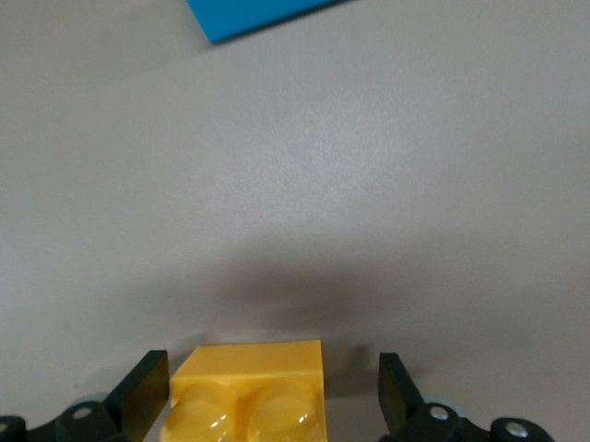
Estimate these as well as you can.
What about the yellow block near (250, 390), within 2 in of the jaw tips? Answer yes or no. Yes.
